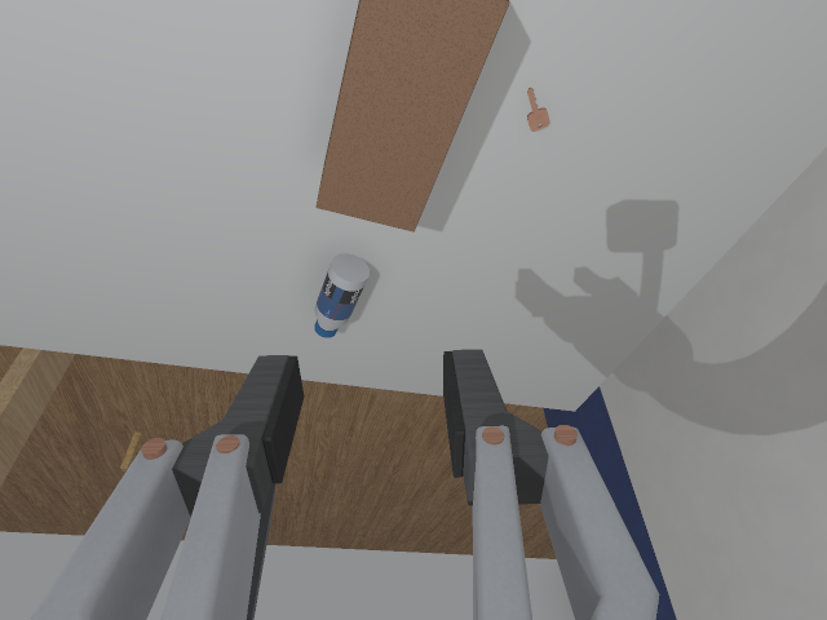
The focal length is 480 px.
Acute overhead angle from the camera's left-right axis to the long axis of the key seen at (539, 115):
66 degrees
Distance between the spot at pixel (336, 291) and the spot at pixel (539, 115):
28.2 cm
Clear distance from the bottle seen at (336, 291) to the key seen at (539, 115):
23.2 cm
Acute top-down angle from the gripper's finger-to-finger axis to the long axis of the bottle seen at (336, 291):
68 degrees
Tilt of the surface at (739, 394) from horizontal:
90 degrees
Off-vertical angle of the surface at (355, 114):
90 degrees
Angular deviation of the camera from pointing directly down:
48 degrees
